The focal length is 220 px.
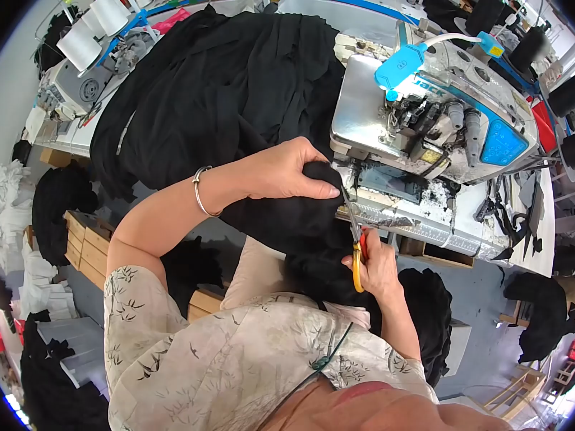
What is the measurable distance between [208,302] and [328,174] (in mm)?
605

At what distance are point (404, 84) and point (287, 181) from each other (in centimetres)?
21.0

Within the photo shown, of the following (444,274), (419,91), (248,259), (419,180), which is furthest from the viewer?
(444,274)

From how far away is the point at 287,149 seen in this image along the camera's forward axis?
224 mm

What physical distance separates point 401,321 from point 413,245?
26.39 inches

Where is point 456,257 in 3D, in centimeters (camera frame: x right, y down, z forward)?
(74.2, 18.3, 74.7)

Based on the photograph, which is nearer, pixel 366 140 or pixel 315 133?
pixel 366 140

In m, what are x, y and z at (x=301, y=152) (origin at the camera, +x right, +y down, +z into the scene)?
(0.014, -0.067, 0.229)

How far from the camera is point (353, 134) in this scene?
31.3 cm

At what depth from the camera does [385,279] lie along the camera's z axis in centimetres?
31.0

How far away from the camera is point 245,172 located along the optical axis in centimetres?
22.0

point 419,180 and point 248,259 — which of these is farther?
point 248,259

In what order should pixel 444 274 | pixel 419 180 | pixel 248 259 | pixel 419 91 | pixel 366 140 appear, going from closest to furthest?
1. pixel 419 91
2. pixel 366 140
3. pixel 419 180
4. pixel 248 259
5. pixel 444 274

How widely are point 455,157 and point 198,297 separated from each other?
0.791 meters

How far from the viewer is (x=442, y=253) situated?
0.762m

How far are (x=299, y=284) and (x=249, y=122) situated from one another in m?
0.382

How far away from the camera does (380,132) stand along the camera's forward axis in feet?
1.005

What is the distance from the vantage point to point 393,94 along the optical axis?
24.5 cm

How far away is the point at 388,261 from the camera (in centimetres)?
30.8

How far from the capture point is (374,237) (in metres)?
0.316

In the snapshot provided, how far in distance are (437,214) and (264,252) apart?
40.7 centimetres

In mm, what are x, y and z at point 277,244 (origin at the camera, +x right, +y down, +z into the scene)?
(-25, 69, 531)

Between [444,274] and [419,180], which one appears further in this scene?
[444,274]
